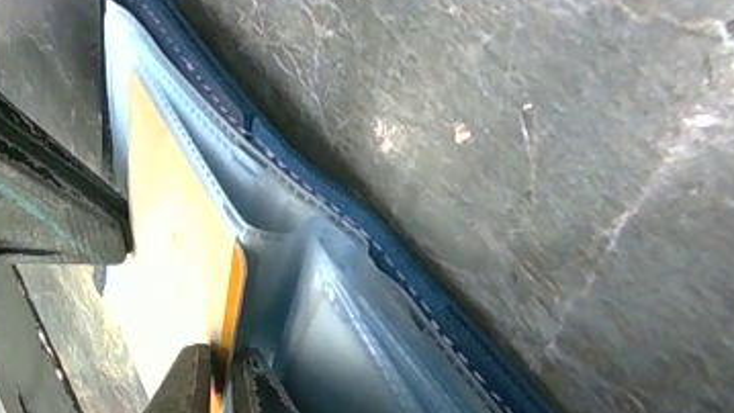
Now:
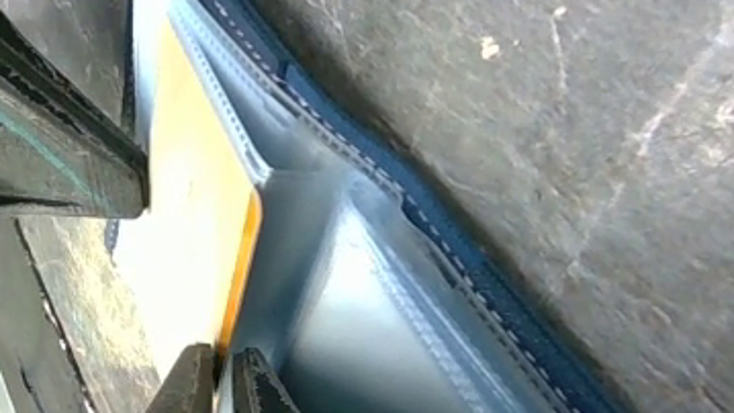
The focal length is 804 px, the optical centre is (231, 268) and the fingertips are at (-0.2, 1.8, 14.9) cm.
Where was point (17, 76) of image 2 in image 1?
out of view
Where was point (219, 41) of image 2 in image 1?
[188, 96]
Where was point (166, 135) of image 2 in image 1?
[145, 186]
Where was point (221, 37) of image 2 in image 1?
[190, 92]
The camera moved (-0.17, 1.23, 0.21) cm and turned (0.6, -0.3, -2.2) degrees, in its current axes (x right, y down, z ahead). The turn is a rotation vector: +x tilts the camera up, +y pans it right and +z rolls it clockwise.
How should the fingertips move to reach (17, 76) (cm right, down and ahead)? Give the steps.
Same point in image 1: out of view, so can't triangulate
Depth by eye ≈ 16.8 cm
Right of the camera = (x − centre x) × depth ÷ focal length = (17 − 231) × 16.8 ÷ 804 = -4.5 cm
Down from the camera = (y − centre y) × depth ÷ focal length = (76 − 268) × 16.8 ÷ 804 = -4.0 cm
Offset = (right, down, depth) − fingertips = (-4.5, -4.0, 16.8) − (-0.2, 1.8, 14.9) = (-4.3, -5.8, 1.9) cm
Would closing now pinch that exact spot? no
